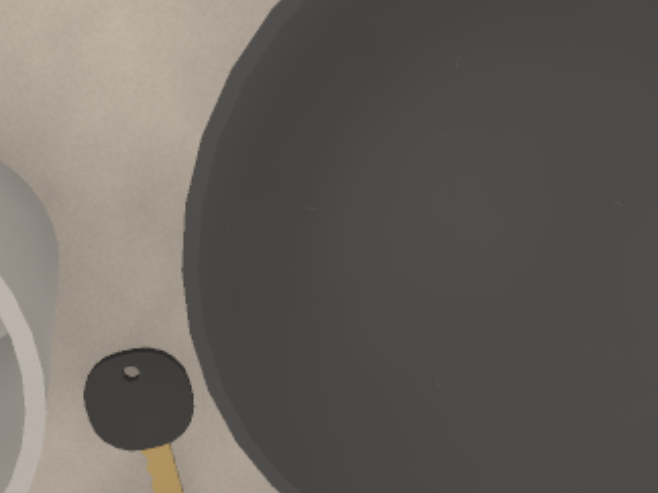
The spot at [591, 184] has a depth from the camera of 21.8 cm.
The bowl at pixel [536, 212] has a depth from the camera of 21.8 cm.
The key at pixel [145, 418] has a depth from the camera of 21.9 cm.
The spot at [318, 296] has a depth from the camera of 21.1 cm.
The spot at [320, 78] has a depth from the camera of 18.9 cm.
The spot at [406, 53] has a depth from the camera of 20.0 cm.
